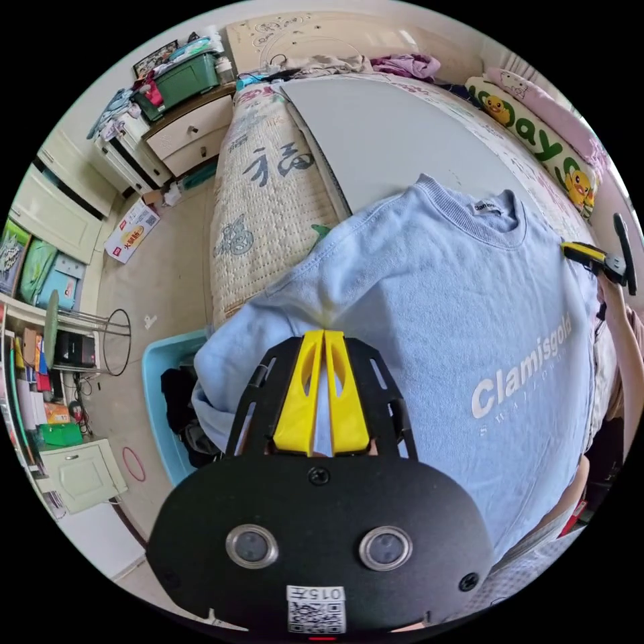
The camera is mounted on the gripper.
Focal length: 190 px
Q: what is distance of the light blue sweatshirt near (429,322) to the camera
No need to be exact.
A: 156 mm or so.
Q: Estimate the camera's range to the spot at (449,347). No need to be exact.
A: About 151 mm from the camera.
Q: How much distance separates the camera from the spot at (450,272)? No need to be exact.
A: 162 mm.
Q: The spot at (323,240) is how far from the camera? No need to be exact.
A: I'd say 156 mm.
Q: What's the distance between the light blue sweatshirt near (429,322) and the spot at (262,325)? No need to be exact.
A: Just about 155 mm.
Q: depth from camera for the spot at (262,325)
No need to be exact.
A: It's 173 mm away.
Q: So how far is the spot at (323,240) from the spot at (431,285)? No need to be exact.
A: Best guess: 110 mm.
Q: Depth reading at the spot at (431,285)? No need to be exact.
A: Its depth is about 161 mm.
